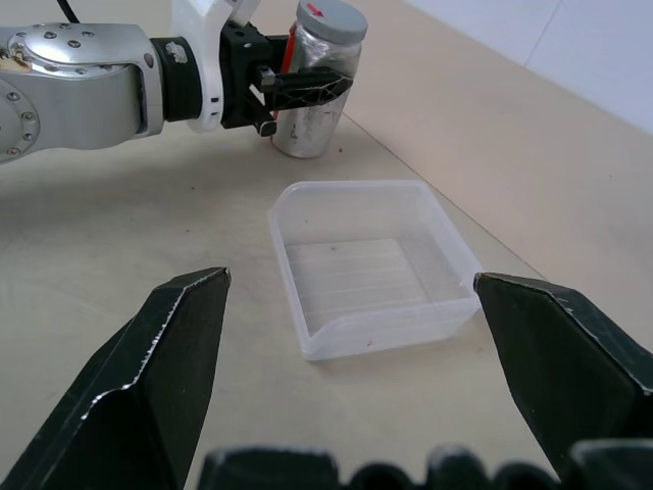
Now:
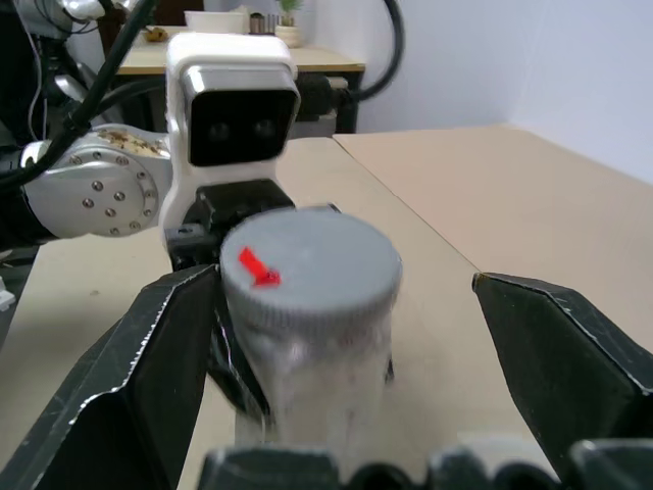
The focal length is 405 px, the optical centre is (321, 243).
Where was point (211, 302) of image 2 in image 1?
on the gripper
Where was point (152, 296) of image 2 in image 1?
on the gripper
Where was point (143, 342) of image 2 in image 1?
on the gripper
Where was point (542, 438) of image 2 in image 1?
on the gripper
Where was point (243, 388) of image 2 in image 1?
moved
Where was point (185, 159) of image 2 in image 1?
moved
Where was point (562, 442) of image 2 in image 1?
on the gripper
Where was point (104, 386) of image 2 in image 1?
on the gripper
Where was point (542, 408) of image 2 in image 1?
on the gripper
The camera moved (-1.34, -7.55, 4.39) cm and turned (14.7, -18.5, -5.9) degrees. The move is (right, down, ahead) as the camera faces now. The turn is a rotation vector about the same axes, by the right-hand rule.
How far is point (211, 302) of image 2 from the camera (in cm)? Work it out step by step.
Same point in image 1: it moves with the camera, so can't triangulate
Depth by eye ≈ 9.0 cm
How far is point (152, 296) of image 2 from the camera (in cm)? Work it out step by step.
Same point in image 1: it moves with the camera, so can't triangulate
Depth by eye ≈ 7.3 cm
